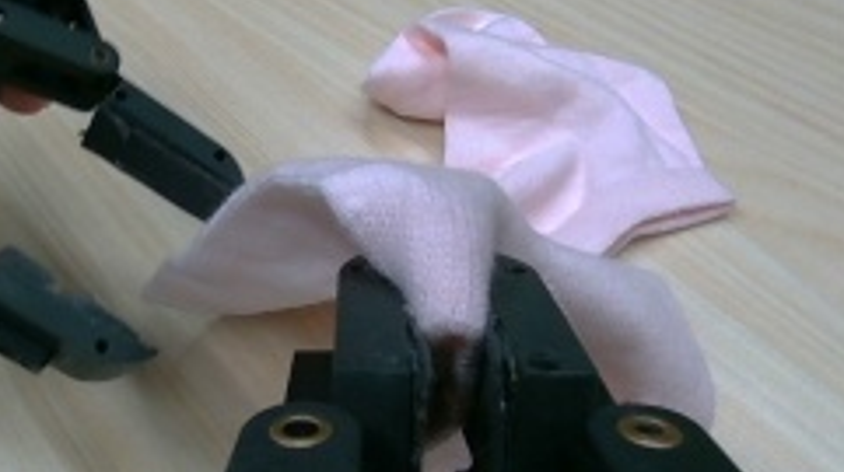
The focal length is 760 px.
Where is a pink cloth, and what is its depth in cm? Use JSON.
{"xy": [562, 117], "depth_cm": 24.5}
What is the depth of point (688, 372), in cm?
17.1
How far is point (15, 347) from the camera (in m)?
0.16
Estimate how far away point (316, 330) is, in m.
0.22
